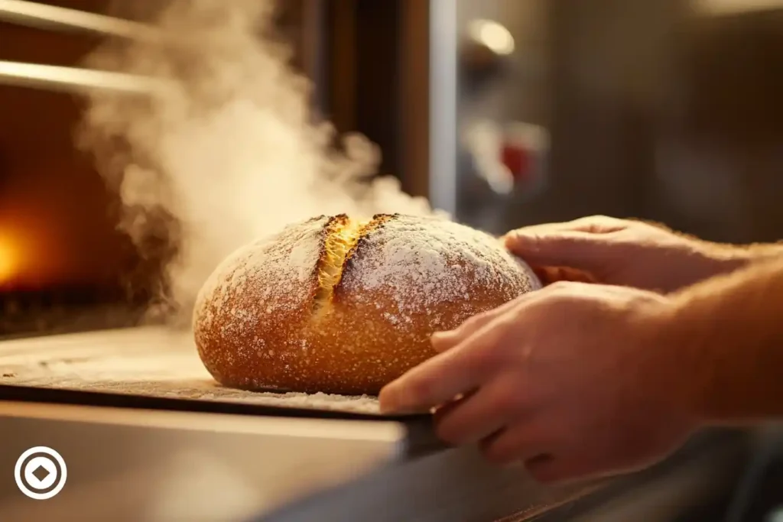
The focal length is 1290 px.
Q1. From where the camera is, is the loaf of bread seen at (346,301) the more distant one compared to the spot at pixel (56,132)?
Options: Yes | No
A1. No

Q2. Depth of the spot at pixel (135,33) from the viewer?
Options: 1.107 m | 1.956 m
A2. 1.107 m

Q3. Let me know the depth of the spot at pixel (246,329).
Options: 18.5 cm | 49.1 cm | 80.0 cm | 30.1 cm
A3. 80.0 cm

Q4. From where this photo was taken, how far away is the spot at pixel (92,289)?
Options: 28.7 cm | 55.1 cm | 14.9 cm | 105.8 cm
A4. 105.8 cm

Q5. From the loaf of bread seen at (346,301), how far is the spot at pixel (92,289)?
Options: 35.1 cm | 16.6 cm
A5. 35.1 cm

